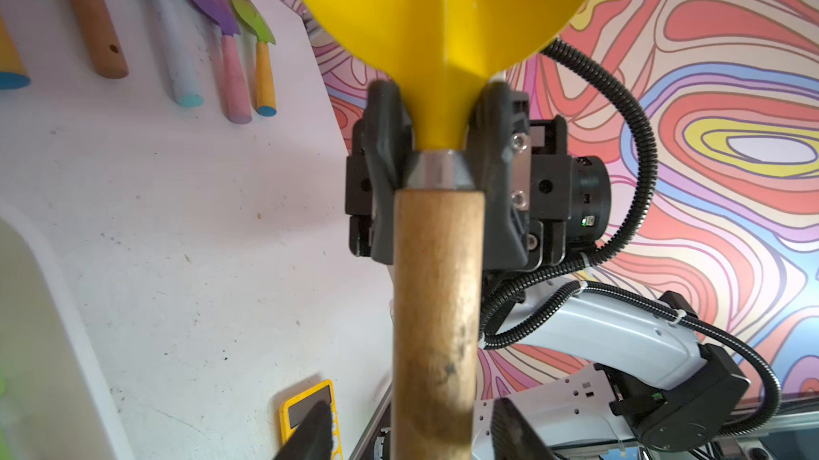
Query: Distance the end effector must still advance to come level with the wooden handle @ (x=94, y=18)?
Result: 25.0 centimeters
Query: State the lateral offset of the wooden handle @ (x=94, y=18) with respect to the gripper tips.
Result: Left: 26.4 centimeters
